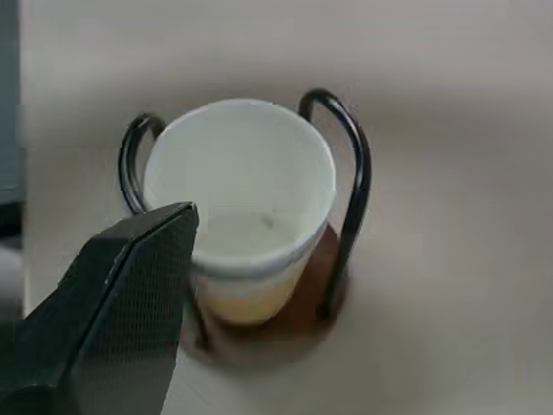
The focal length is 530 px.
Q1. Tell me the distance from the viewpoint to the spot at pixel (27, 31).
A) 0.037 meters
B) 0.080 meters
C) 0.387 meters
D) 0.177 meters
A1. C)

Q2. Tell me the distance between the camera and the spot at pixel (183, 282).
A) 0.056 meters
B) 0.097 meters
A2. B)

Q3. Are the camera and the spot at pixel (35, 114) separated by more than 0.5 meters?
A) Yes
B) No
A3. B)

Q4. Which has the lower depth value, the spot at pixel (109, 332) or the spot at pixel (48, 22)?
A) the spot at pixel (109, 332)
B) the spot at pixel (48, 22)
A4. A)

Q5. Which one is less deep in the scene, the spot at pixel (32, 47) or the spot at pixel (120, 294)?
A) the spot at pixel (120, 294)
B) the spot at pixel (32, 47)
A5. A)

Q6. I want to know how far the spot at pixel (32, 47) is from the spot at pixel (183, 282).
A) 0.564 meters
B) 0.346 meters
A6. B)

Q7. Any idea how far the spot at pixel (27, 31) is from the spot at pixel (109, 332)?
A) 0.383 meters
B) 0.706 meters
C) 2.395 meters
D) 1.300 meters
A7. A)

